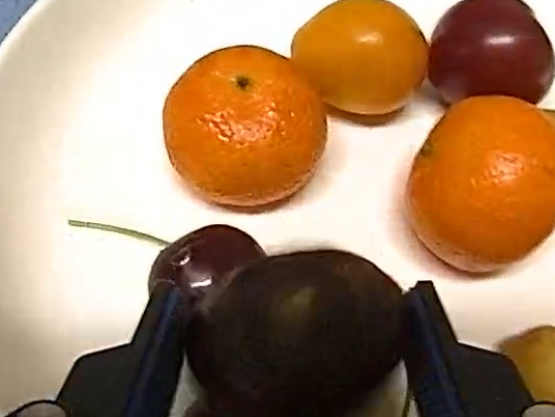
Can you estimate how wide the small orange mandarin at column 245, row 128 actually is, in m?
Answer: 0.041
Give me the range from the camera to the small orange mandarin at column 245, row 128. Answer in m.
Answer: 0.158
In this picture, how far from the camera is the white plate, in m?
Answer: 0.177
